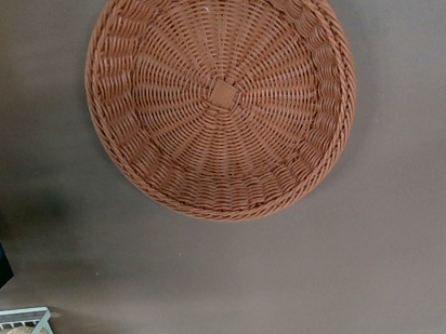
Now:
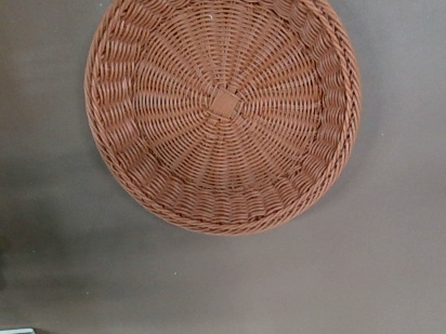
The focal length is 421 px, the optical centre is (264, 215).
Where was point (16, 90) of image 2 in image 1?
[17, 83]
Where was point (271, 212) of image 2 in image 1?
[270, 199]
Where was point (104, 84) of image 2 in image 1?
[104, 80]
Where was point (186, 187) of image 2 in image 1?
[188, 175]
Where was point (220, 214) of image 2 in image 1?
[221, 201]
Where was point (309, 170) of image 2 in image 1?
[306, 157]
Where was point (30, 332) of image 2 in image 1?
[45, 310]
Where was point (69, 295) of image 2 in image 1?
[80, 276]
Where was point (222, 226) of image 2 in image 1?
[224, 213]
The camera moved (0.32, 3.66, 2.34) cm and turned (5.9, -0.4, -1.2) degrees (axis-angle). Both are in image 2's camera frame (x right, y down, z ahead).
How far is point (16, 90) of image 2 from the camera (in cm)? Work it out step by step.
Same point in image 1: (17, 83)
Lens distortion: small
With the camera's turn undone = (17, 83) rotated by (-5.9, 0.4, 1.2) degrees = (30, 125)
Shift in y = 125 - 90 = 35 px
Pixels from centre = 125 - 215 = -90 px
Depth = (focal length * move down - pixels from centre * move ahead) / shift = (421 * 3.66 - (-90) * 2.34) / 35 = (1540.86 - (-210.6)) / 35 = 1751.46 / 35 = 50.0 cm
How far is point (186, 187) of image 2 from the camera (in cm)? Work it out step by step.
Same point in image 1: (188, 175)
Lens distortion: small
With the camera's turn undone = (188, 175) rotated by (-5.9, 0.4, 1.2) degrees = (192, 217)
Shift in y = 217 - 187 = 30 px
Pixels from centre = 217 - 215 = 2 px
Depth = (focal length * move down - pixels from centre * move ahead) / shift = (421 * 3.66 - 2 * 2.34) / 30 = (1540.86 - 4.68) / 30 = 1536.18 / 30 = 51.2 cm
